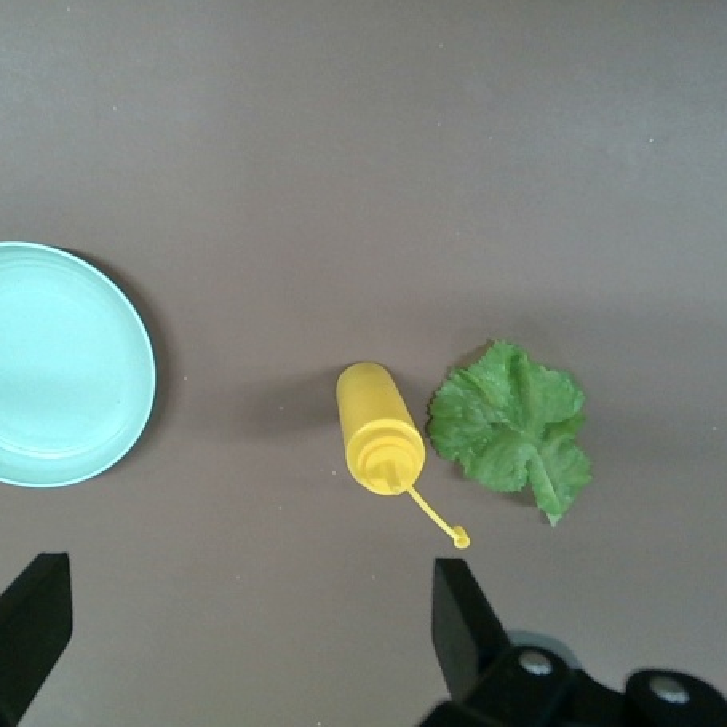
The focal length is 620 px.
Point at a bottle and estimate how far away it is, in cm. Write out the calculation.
Location: (381, 427)
Edges: (355, 480), (426, 447)
Size in the image = sqrt((426 - 355)**2 + (480 - 447)**2) = 78 px
True size ~ 4.7 cm
Depth = focal length * true size / size in the image = 620 * 4.7 / 78 = 37.4 cm
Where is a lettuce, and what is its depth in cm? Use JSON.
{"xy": [515, 427], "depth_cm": 50.2}
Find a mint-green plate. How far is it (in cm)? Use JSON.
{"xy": [27, 363], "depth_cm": 49.3}
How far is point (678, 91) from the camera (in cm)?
44.4
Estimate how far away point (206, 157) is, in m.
0.46
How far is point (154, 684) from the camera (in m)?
0.58
